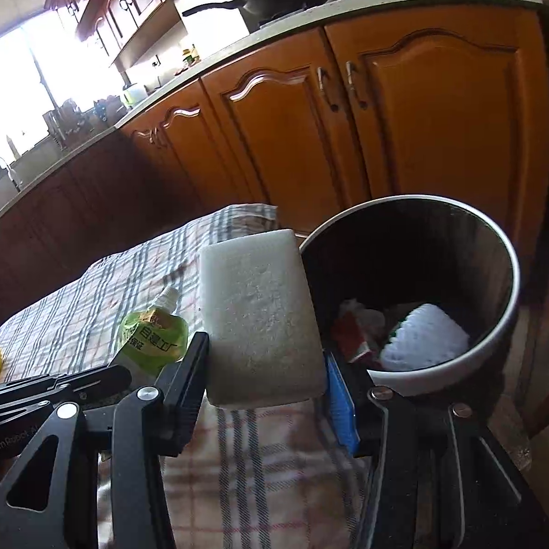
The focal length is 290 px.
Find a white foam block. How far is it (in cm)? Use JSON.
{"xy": [259, 323], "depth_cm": 11.3}
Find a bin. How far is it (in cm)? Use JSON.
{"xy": [385, 252], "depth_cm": 30.2}
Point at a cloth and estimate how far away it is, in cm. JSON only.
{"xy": [267, 477], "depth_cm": 13.5}
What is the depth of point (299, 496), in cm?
12.2
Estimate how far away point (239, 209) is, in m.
0.449
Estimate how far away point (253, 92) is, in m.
0.671
